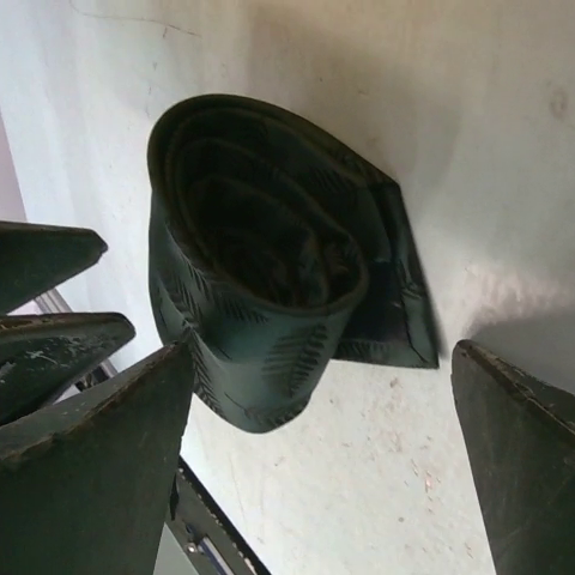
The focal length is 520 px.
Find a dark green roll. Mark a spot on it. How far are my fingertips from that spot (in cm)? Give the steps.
Where the fingertips would meet: at (320, 350), depth ≈ 14.9 cm
Dark green roll: at (288, 280), depth ≈ 15.7 cm
Forward = object depth − fingertip depth = 15.7 − 14.9 = 0.8 cm
Right of the fingertips ≈ -1.0 cm
Down from the fingertips ≈ -2.0 cm
Total distance = √(forward² + right² + down²) = √(0.8² + (-1.0)² + (-2.0)²) = 2.4 cm
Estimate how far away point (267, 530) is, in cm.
31.5
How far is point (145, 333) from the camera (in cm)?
37.4
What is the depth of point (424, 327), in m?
0.156
